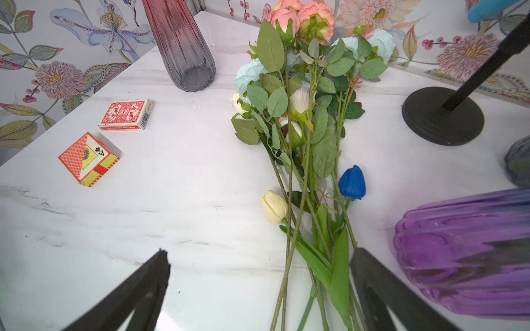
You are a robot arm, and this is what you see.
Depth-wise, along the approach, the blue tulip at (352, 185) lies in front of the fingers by 15.0 cm.
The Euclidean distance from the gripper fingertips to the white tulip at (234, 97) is 30.4 cm.
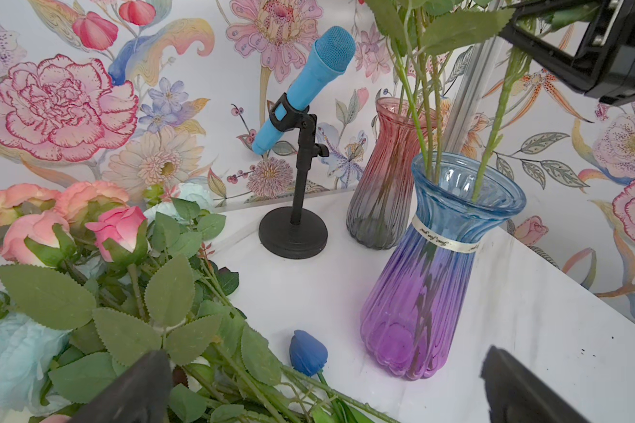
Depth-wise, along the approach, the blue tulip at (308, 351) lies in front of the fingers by 16.0 cm.
